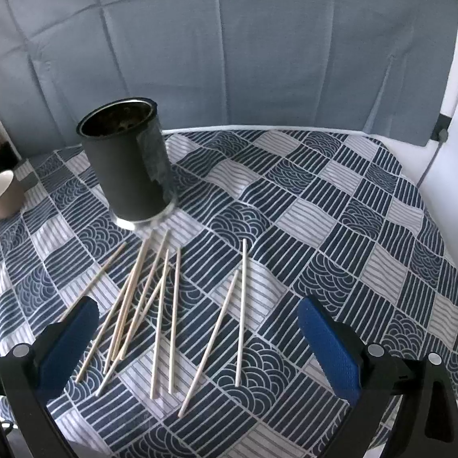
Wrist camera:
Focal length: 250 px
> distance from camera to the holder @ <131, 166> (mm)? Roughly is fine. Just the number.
287
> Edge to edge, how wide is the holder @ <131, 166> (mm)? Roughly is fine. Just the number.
97
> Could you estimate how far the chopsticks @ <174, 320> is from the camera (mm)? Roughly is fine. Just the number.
280
